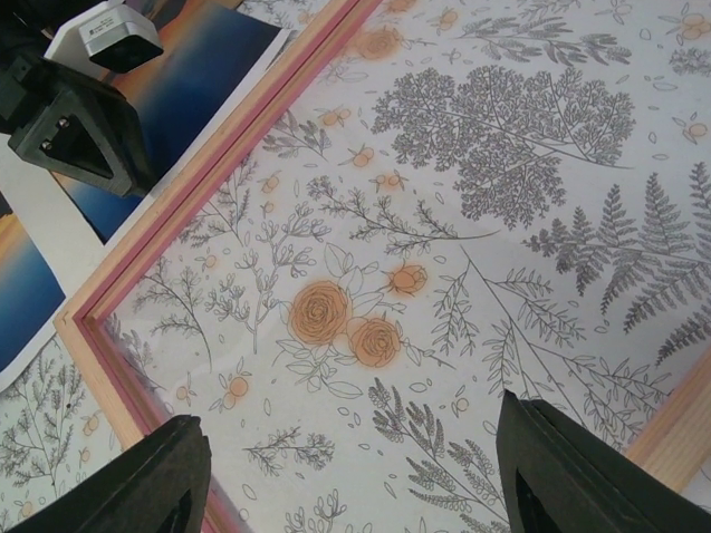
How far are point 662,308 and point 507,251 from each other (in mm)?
74

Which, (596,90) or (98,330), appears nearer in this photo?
(596,90)

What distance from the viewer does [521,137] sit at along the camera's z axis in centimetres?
27.7

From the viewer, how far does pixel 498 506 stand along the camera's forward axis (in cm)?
21.2

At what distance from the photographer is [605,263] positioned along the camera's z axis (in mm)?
234

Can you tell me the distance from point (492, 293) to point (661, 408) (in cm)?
8.7

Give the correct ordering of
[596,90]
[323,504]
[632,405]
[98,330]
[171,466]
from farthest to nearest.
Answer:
[98,330] → [596,90] → [323,504] → [632,405] → [171,466]

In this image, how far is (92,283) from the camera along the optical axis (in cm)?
33.8

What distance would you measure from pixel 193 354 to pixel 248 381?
0.158ft

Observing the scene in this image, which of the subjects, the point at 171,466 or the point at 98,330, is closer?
the point at 171,466

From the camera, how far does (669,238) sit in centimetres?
22.8

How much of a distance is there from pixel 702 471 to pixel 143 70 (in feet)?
1.648

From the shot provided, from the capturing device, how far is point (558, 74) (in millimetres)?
284

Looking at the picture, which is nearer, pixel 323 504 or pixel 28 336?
pixel 323 504

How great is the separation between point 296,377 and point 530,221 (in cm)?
15.4

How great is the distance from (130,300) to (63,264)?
9.3cm

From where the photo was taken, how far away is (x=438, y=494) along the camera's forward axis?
8.74 inches

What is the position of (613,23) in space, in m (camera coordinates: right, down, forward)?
(0.151, -0.142, 0.284)

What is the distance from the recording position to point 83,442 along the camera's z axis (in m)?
0.311

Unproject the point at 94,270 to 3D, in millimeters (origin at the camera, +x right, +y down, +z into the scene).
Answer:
(-207, 3, 372)

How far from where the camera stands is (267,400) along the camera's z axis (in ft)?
0.894

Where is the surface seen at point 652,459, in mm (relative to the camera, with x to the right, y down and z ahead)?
(112, 73, 182)

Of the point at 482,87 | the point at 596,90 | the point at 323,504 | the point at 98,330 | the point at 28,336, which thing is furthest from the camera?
the point at 28,336
